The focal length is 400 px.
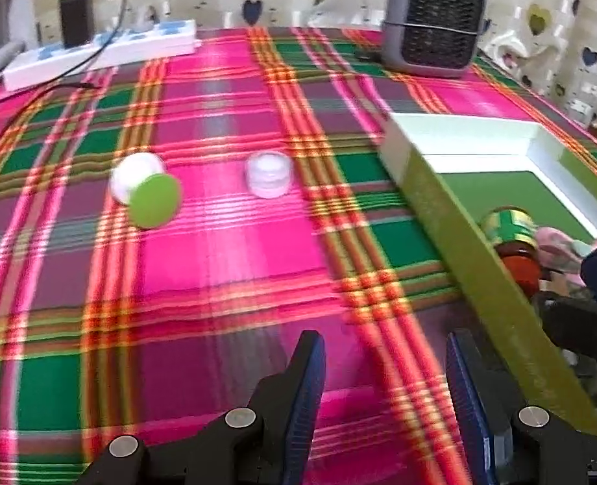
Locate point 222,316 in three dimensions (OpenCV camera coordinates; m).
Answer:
(-0.036, 0.034, 0.182)

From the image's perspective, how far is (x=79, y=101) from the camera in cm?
33.6

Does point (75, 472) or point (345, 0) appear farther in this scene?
point (345, 0)

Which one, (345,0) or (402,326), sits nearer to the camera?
(402,326)

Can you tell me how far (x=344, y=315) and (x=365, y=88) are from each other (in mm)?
269

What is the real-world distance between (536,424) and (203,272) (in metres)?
0.166

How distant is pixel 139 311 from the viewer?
180 mm

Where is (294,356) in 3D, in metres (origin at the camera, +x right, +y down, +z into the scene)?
(-0.002, 0.031, 0.106)

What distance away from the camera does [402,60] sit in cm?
40.0

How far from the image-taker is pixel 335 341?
0.573 feet

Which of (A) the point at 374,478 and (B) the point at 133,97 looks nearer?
(A) the point at 374,478

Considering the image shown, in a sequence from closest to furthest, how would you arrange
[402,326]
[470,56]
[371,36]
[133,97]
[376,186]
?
[402,326] → [376,186] → [133,97] → [470,56] → [371,36]

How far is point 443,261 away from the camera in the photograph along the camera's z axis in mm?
211

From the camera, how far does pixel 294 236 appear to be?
22.0cm

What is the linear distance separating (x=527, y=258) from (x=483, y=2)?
34.6 cm

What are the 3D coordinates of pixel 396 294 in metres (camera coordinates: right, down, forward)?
(0.049, 0.026, 0.194)

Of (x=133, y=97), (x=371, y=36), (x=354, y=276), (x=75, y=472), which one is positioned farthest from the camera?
(x=371, y=36)

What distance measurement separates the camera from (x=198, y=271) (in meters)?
0.200

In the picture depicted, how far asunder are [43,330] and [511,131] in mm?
349

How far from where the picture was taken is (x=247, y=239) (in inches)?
8.53

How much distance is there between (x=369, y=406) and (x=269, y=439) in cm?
8.7

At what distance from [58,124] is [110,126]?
0.062m

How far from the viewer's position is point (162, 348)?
168 millimetres
